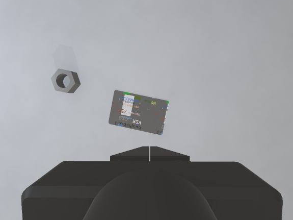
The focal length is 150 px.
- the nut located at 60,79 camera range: 224 mm.
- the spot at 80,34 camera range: 224 mm.
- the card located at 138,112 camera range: 230 mm.
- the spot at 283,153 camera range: 225 mm.
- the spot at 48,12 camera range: 224 mm.
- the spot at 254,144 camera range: 226 mm.
